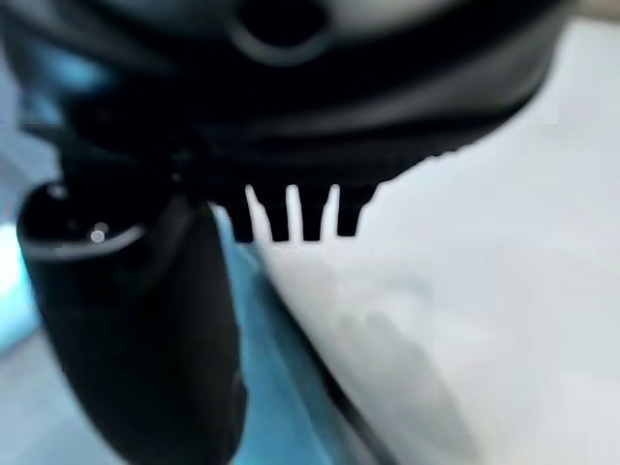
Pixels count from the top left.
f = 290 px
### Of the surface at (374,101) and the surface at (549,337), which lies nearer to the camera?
surface at (374,101)

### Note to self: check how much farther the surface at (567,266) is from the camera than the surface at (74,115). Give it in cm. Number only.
15.5

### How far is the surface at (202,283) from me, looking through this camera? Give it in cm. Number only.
7.3

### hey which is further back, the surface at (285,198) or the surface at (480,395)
surface at (480,395)

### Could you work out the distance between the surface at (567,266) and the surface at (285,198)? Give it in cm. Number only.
21.6

